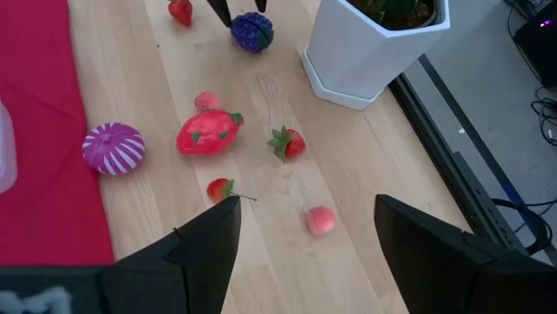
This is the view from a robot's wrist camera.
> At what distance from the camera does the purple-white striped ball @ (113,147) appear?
Approximately 271 mm.
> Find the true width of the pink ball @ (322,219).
Approximately 31 mm.
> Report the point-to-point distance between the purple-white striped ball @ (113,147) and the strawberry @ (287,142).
Approximately 178 mm.
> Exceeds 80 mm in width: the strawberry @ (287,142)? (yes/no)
No.
